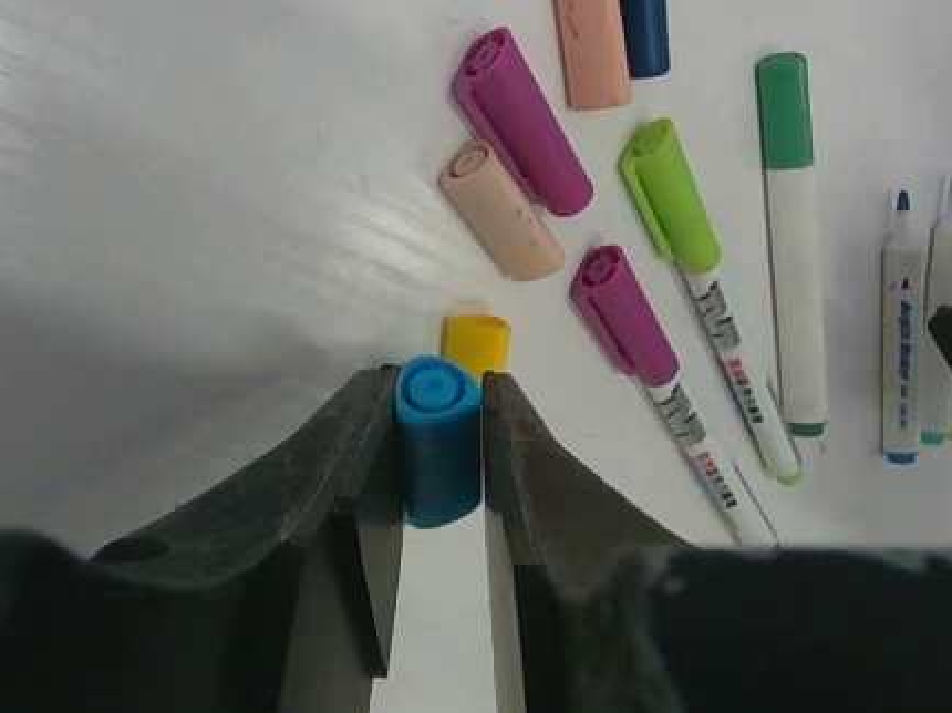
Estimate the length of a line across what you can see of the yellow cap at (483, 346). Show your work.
Physical size ≈ 1.4 cm
Edges: (439, 346), (510, 346)
Size in the image = 510 − 439 = 71 px
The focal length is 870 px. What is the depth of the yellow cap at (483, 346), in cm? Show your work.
Distance from the camera = focal length × physical size / size in the image = 870 × 1.4 / 71 = 17.2 cm
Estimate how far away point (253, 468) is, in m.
0.098
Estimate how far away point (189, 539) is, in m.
0.076
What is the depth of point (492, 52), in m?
0.160
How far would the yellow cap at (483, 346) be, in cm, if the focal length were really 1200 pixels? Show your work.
Distance from the camera = focal length × physical size / size in the image = 1200 × 1.4 / 71 = 23.7 cm
